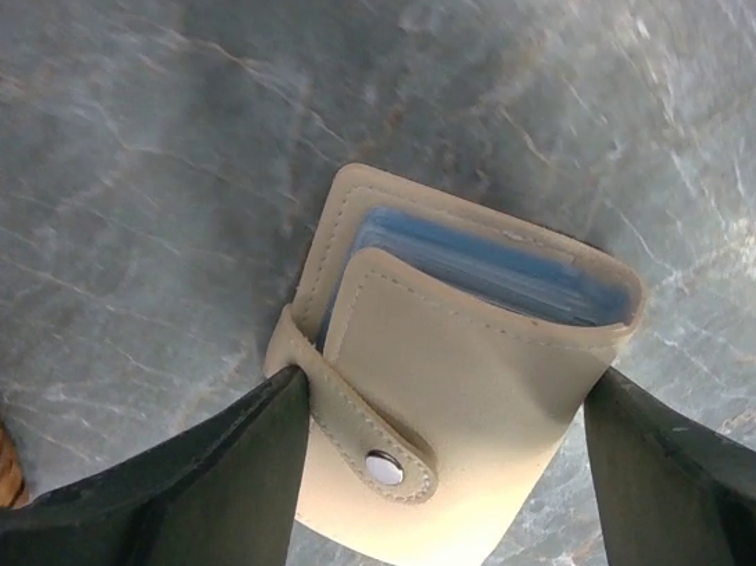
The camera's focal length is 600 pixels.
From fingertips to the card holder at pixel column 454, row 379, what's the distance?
around 2.4 centimeters
